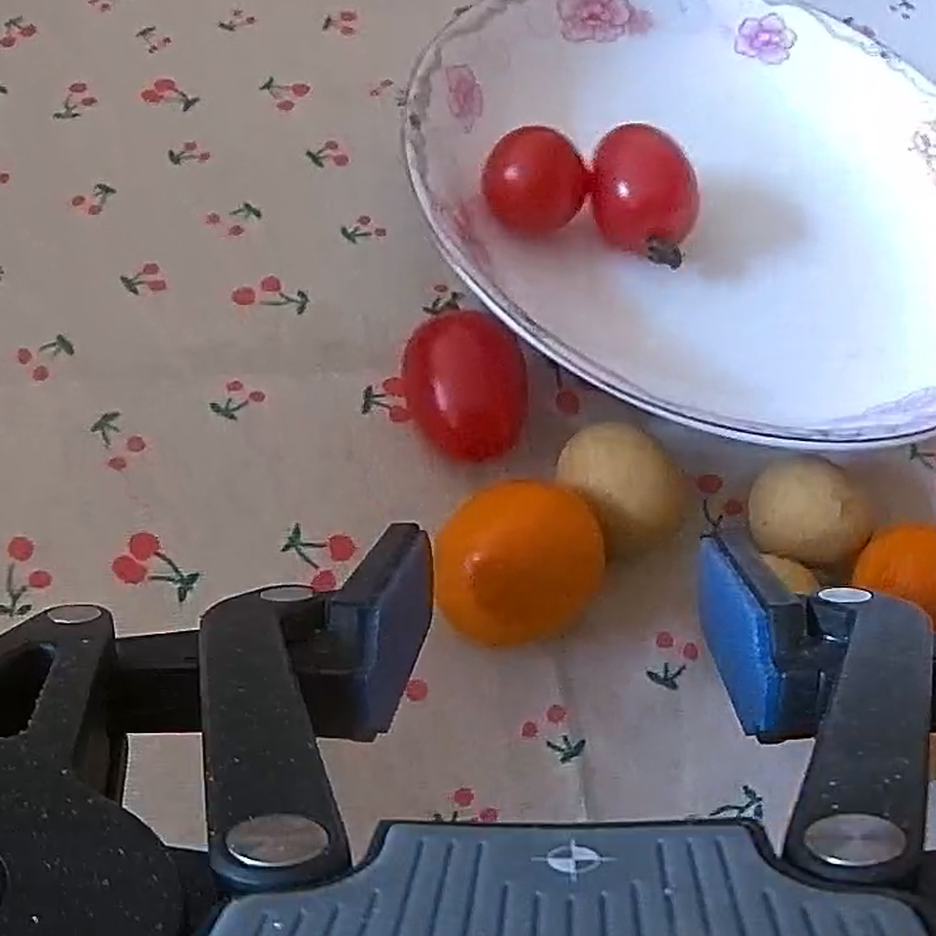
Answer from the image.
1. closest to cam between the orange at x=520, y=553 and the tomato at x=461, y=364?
the orange
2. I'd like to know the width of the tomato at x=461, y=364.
2.7 cm
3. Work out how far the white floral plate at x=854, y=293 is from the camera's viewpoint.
27.8 cm
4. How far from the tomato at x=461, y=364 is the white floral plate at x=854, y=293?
12.5 cm
